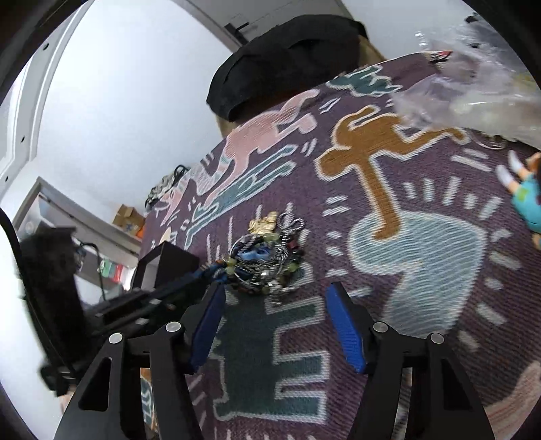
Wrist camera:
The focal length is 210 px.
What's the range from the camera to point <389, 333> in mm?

69

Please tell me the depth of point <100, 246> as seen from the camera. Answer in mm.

2317

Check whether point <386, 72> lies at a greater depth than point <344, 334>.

Yes

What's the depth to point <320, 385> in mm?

117

